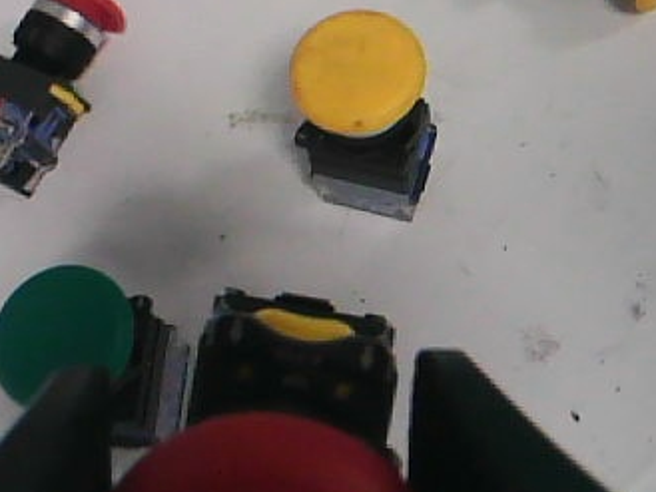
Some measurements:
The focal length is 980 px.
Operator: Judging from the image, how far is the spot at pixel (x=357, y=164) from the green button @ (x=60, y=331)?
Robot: 9.4cm
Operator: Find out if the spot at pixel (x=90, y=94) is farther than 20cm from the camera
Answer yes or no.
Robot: Yes
